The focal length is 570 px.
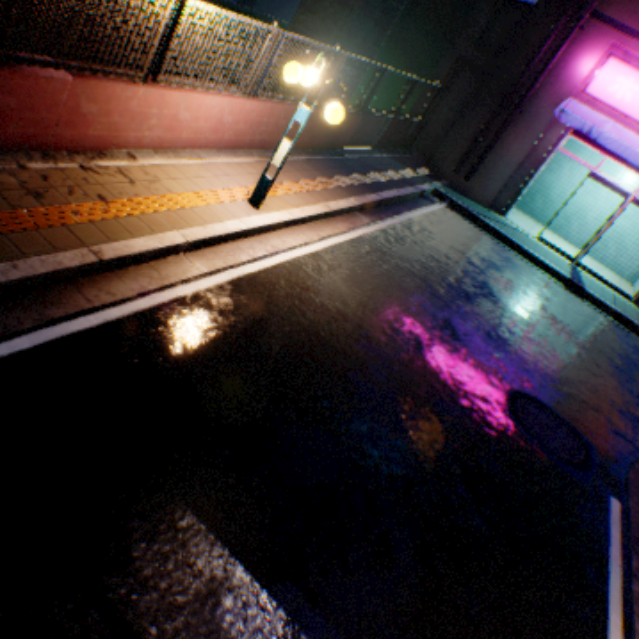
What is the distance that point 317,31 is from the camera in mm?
13782

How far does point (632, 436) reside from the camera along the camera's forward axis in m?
9.70

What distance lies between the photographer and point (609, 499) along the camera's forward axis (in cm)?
769

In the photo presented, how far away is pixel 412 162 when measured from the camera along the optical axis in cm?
1766

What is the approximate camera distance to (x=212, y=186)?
27.3 feet

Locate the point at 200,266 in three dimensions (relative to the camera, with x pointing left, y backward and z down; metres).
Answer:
(1.47, -6.78, -0.68)

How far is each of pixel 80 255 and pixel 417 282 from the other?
248 inches

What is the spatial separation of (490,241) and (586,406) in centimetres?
674

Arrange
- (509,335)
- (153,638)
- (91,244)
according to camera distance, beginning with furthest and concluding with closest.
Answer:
1. (509,335)
2. (91,244)
3. (153,638)

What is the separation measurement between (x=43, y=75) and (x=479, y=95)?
14.4 metres

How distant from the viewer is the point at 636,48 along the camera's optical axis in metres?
14.9

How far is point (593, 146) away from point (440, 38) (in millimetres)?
30631

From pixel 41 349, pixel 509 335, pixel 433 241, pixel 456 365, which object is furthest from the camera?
pixel 433 241

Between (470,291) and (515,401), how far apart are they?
10.9 feet

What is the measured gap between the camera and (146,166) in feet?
25.2

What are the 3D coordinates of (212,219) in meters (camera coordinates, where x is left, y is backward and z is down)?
(1.46, -7.45, -1.37)

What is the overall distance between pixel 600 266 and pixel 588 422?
11.9 m

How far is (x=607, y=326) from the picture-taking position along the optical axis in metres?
14.5

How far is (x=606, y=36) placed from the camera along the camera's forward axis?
15102mm

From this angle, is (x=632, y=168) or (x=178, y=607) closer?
(x=178, y=607)

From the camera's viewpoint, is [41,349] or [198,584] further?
[41,349]

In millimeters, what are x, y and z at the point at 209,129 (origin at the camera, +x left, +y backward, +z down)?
(1825, -8899, -3145)

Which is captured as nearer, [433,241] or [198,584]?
[198,584]
